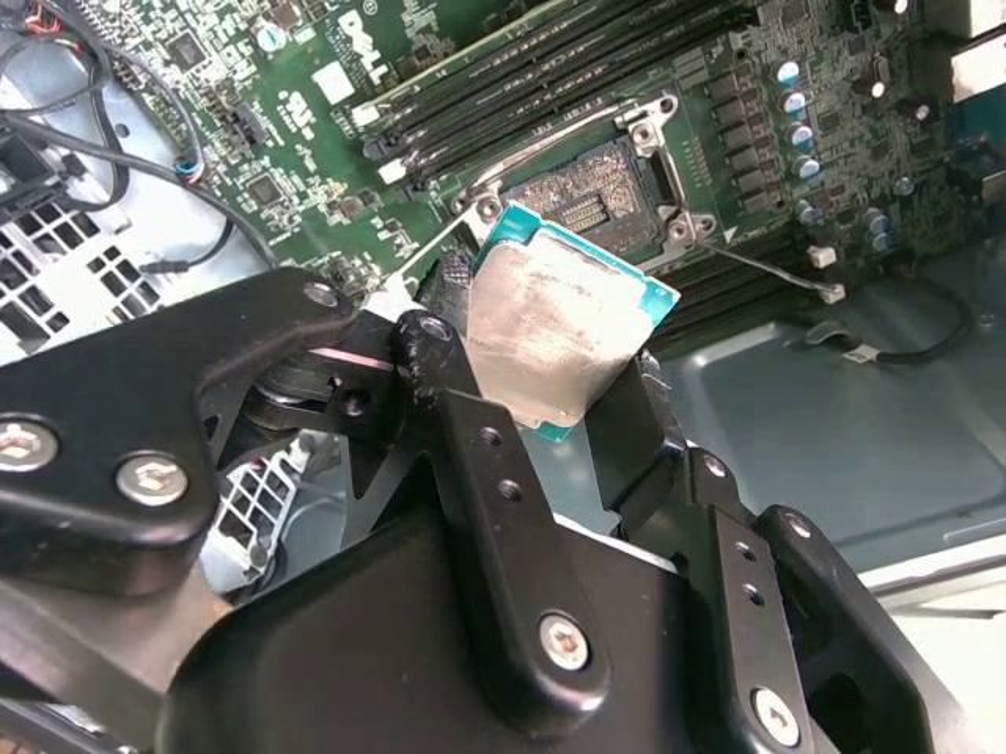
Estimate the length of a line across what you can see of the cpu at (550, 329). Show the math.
Real span ≈ 4.1 cm
Opposite edges: (471, 284), (621, 369)
Span in the image = √((621 − 471)² + (369 − 284)²) = 172 px
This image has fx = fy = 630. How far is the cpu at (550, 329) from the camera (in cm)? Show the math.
Depth = focal length × real span ÷ span in the image = 630 × 4.1 ÷ 172 = 15.0 cm
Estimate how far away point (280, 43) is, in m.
0.24
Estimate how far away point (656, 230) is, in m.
0.28
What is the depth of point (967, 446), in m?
0.21
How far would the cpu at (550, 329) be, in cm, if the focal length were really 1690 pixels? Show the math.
Depth = focal length × real span ÷ span in the image = 1690 × 4.1 ÷ 172 = 40.3 cm
